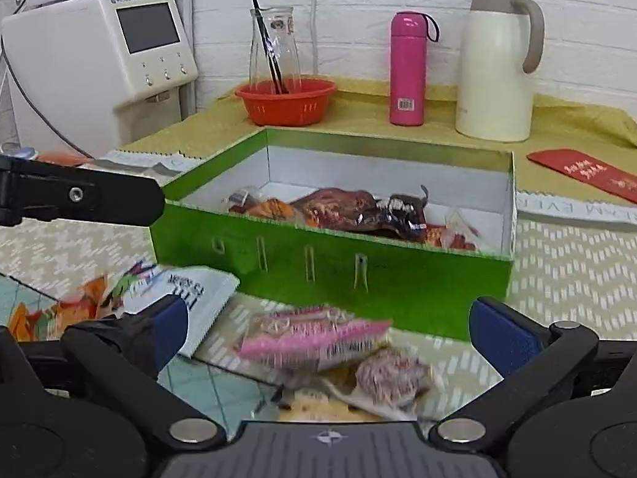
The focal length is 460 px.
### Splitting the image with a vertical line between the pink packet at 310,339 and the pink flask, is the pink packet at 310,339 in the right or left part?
left

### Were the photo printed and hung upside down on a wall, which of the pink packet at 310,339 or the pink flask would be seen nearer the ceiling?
the pink packet

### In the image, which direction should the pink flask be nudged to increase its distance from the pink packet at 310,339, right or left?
right

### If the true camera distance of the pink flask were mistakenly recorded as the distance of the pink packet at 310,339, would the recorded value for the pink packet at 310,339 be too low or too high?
too high

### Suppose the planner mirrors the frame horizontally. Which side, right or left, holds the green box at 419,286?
left

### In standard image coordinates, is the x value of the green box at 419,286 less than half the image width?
no

